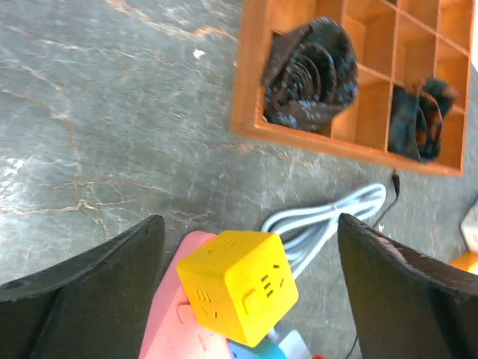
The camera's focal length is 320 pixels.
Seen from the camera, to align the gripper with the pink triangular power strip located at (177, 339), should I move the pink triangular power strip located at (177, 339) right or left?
right
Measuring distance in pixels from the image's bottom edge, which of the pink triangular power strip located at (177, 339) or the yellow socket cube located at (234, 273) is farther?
the yellow socket cube
